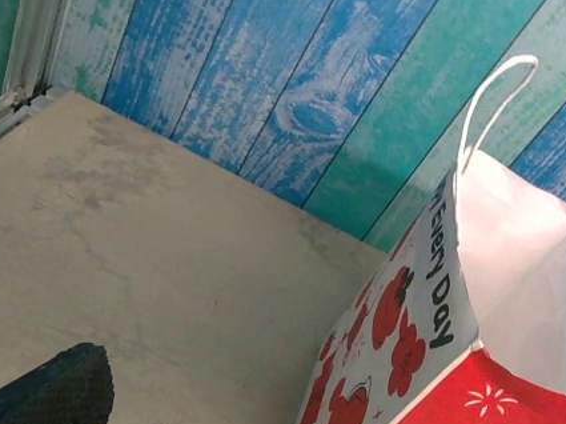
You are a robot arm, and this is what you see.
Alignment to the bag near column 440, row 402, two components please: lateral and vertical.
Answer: 46mm right and 132mm down, roughly.
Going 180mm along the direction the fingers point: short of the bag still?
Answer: no
